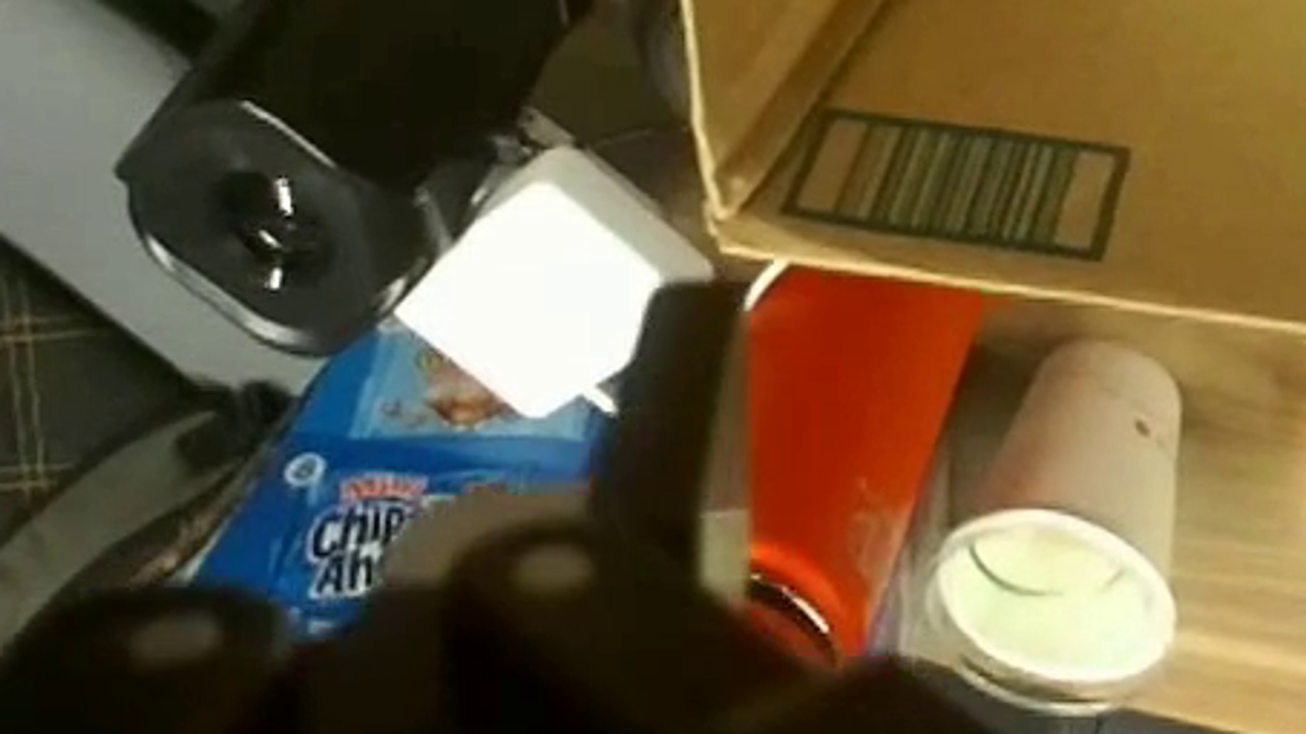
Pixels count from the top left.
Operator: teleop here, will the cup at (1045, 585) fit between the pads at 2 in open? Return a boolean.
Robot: false
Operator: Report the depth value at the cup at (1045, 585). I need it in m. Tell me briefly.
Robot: From where the picture was taken, the cup at (1045, 585) is about 0.786 m away.
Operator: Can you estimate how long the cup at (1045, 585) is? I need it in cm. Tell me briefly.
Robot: The estimated length of the cup at (1045, 585) is 13.6 cm.
